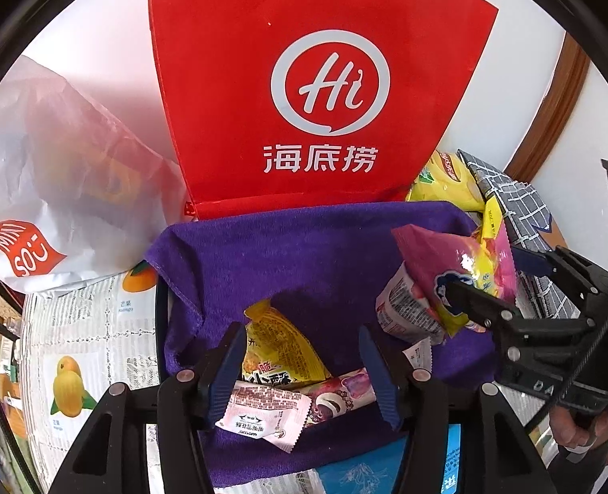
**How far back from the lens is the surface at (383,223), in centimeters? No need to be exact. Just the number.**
26

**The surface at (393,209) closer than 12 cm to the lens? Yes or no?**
no

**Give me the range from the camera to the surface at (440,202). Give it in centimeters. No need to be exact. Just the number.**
27

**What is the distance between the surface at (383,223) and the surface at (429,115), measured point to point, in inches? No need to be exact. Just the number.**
5

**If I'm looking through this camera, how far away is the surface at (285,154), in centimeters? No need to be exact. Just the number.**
18

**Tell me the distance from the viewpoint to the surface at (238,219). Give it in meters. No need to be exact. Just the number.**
0.21

